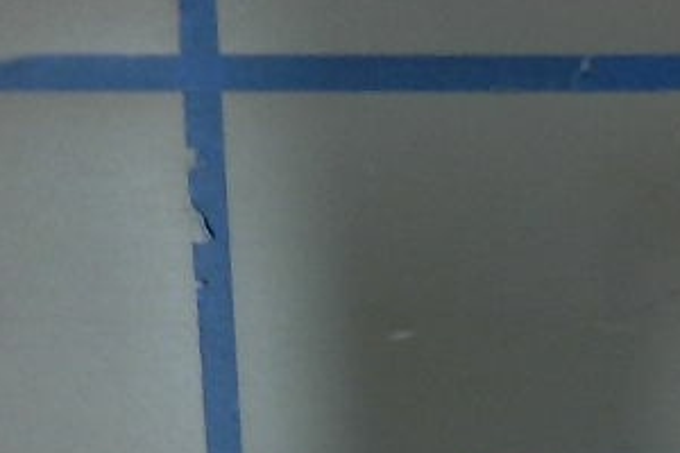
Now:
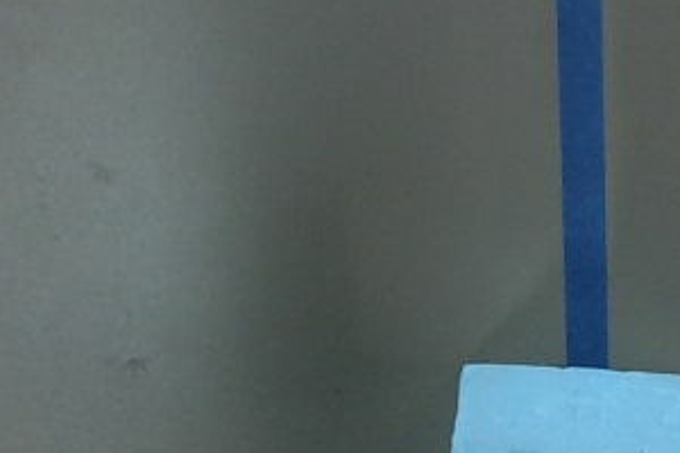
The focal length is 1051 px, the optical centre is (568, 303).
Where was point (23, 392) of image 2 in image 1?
out of view
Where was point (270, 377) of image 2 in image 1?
out of view
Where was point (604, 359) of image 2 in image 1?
out of view
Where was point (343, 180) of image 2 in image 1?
out of view
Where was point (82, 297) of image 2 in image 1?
out of view
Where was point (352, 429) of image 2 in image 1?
out of view
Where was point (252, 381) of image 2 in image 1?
out of view
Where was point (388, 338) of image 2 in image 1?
out of view
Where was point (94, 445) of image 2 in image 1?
out of view
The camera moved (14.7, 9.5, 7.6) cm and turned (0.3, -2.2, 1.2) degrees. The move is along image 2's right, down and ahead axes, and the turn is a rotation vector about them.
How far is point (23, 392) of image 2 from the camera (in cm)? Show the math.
Match in image 1: out of view, so can't triangulate
Estimated depth: about 25.0 cm
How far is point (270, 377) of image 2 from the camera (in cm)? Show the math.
Match in image 1: out of view, so can't triangulate
Estimated depth: about 25.1 cm
